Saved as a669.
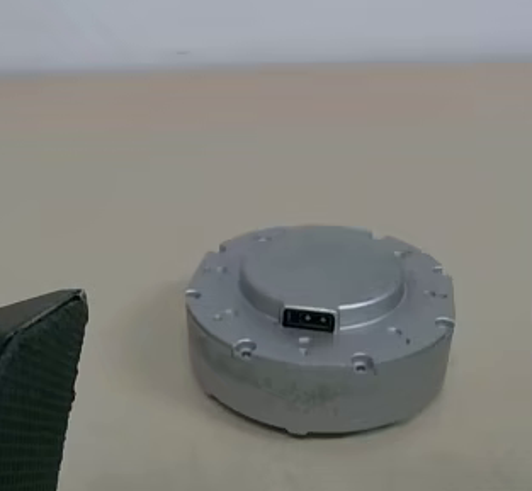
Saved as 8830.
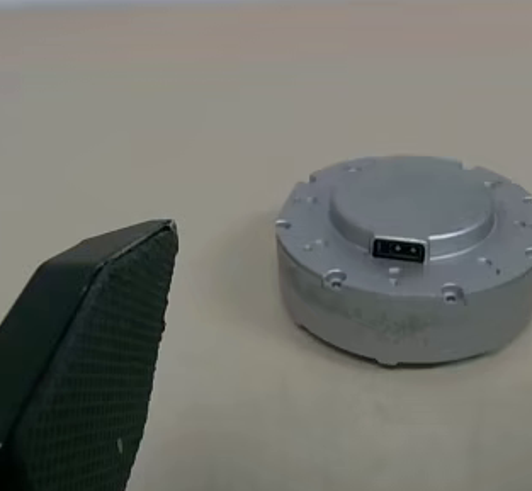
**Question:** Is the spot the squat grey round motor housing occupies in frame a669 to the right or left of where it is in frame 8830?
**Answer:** Left.

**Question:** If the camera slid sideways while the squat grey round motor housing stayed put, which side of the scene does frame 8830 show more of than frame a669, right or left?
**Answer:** Left.

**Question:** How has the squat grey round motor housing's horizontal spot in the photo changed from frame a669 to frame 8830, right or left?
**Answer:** Right.

